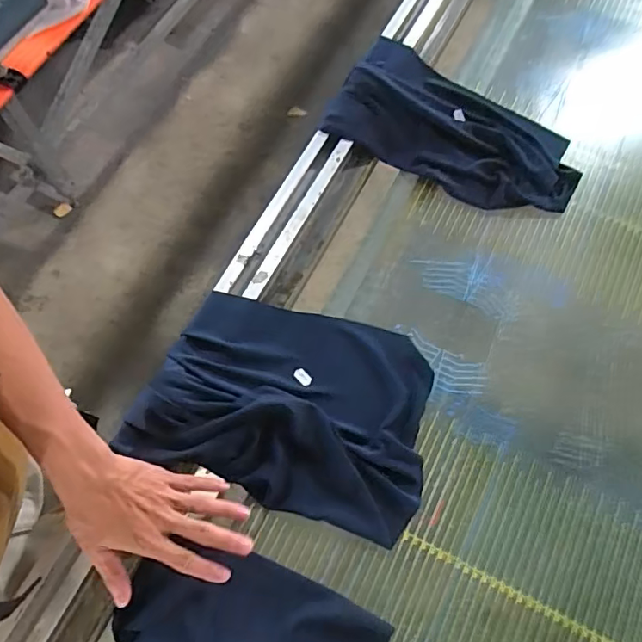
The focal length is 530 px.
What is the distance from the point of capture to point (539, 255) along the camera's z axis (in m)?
0.707

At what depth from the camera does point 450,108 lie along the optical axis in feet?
2.519

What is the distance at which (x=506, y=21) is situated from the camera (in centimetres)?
89.1

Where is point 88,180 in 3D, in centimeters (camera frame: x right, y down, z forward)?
(-79.5, -47.9, 179.3)

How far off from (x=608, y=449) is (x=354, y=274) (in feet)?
1.194

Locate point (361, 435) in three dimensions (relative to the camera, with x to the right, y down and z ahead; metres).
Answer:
(0.046, 0.129, 0.594)

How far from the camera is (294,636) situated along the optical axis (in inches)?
20.52

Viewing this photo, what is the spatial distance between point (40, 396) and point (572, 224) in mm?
686

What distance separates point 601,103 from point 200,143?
4.256 ft

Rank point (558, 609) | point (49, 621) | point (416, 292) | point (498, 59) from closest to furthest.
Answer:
point (49, 621) → point (558, 609) → point (416, 292) → point (498, 59)

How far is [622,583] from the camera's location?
22.24 inches

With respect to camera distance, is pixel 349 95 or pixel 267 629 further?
pixel 349 95

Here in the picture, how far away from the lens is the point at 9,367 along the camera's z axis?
16.64 inches

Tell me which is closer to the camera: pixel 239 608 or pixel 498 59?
pixel 239 608

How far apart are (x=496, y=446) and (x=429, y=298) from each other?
19.7 centimetres

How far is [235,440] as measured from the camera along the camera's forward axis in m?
0.569

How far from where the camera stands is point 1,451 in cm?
49.0

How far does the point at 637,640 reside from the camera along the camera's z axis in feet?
1.777

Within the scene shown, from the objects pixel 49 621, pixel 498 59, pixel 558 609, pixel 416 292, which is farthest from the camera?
pixel 498 59

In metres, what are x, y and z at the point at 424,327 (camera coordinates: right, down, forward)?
(0.128, 0.008, 0.655)

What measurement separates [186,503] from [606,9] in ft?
3.280

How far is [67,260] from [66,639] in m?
1.242

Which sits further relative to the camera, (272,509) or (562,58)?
(562,58)
